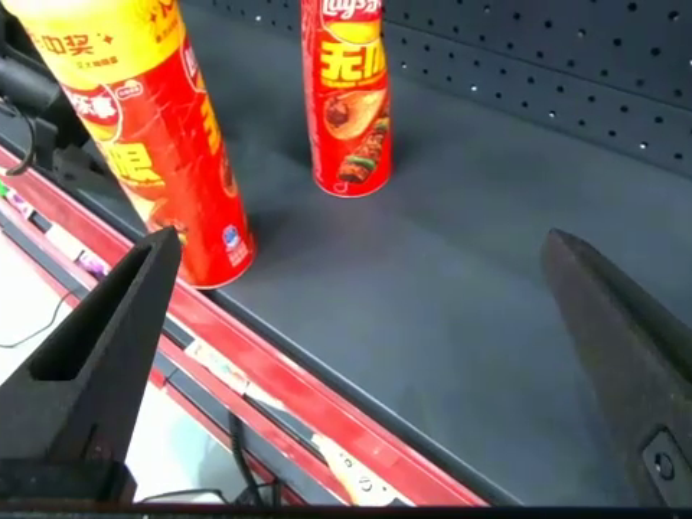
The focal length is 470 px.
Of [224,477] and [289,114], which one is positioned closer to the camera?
[289,114]

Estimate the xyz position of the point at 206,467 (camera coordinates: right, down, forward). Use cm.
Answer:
(-33.2, 49.7, 111.9)

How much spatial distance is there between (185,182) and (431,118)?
264 mm

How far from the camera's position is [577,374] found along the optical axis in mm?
286

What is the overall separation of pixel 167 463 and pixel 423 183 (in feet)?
3.504

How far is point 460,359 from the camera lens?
293mm

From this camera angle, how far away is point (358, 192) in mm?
373

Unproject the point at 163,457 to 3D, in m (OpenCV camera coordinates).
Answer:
(-0.451, 0.490, 1.153)

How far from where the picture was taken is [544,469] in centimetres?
25.4

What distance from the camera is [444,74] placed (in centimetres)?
44.5

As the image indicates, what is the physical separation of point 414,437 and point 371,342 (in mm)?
62

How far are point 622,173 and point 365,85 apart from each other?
0.752 feet

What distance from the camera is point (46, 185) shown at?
418 mm

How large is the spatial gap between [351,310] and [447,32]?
266mm

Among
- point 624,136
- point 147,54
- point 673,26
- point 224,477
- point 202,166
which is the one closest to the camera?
point 147,54

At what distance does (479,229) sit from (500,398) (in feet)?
0.420

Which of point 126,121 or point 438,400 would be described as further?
point 438,400

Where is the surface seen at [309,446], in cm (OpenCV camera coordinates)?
(-5.2, 26.2, 66.6)

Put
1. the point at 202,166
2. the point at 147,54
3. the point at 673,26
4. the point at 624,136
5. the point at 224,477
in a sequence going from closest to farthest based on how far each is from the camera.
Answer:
the point at 147,54, the point at 202,166, the point at 673,26, the point at 624,136, the point at 224,477

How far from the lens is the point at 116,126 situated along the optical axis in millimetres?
207

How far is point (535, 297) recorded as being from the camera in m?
0.319

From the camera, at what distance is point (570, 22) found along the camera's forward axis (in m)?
0.356

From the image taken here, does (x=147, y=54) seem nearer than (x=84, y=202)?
Yes
